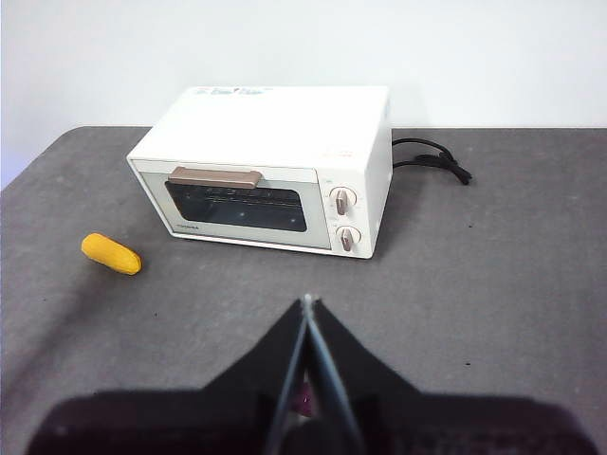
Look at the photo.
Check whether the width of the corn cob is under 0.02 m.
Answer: No
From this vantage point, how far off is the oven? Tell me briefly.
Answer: 0.578 m from the camera.
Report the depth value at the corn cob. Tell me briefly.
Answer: I'd say 0.731 m.
